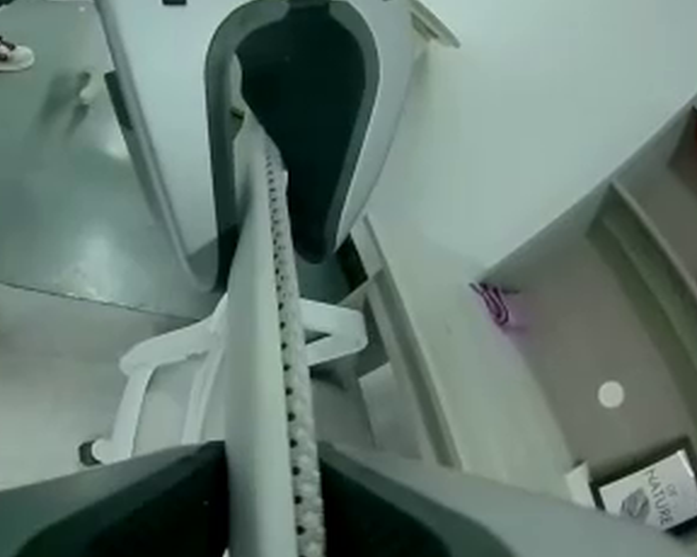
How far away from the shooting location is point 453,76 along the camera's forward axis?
108.6cm

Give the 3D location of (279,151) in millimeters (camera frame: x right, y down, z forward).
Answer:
(-26, -50, 138)

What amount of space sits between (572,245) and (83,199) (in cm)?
112.5

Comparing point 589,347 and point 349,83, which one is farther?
point 589,347

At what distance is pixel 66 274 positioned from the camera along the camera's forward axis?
60.9 cm

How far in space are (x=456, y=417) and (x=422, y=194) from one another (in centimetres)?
77.8

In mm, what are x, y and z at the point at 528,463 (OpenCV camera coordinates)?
(290, 285, 536)

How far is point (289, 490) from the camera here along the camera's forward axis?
0.076 m

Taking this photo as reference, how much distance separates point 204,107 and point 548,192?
0.933m

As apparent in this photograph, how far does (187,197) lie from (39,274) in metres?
0.742

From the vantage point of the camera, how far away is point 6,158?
609mm

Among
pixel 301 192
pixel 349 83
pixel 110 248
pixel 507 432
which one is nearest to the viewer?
pixel 349 83

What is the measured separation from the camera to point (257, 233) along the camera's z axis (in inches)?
4.22

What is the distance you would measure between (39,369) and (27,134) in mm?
621

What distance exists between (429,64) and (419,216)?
552mm

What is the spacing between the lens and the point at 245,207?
0.117m

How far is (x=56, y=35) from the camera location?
93.7cm

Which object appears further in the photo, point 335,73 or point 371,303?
point 371,303

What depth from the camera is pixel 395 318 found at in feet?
1.866

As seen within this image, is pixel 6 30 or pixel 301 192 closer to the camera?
pixel 301 192

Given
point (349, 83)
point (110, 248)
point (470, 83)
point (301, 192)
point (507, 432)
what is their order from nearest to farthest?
1. point (349, 83)
2. point (301, 192)
3. point (507, 432)
4. point (110, 248)
5. point (470, 83)

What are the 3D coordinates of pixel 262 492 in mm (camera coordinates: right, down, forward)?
(-17, 48, 74)

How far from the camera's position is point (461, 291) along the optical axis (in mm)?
718
